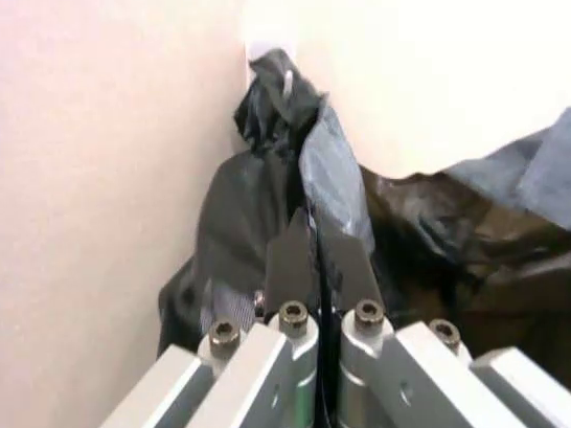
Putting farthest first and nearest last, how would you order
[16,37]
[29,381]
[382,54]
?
[382,54] → [29,381] → [16,37]

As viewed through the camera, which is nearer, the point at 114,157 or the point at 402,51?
the point at 114,157

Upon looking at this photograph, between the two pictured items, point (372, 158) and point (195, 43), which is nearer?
point (195, 43)

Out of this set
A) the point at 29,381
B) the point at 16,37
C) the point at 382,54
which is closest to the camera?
the point at 16,37

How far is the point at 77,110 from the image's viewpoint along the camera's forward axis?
26.6 cm

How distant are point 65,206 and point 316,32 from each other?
0.257 metres

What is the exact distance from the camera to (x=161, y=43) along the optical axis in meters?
0.281

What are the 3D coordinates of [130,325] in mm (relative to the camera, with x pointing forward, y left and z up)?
(322, 150, -81)

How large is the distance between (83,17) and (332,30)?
8.71 inches

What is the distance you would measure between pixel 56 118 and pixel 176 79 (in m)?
0.095

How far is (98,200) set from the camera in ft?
0.939

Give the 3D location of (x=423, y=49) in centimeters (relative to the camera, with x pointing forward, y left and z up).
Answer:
(40.3, -16.1, 14.4)

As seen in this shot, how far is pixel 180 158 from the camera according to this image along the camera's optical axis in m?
0.308

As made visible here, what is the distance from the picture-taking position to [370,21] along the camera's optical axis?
36.3cm

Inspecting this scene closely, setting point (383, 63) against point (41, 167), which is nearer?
point (41, 167)

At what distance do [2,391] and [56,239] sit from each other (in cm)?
11.5

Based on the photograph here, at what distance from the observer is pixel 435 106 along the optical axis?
43.3cm

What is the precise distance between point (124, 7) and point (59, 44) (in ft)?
0.173

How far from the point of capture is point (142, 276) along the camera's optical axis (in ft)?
1.040

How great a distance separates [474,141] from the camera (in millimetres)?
481

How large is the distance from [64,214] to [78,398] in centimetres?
13.9

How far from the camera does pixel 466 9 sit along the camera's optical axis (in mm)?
419

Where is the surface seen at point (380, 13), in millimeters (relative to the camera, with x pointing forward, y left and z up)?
(366, -101, 160)
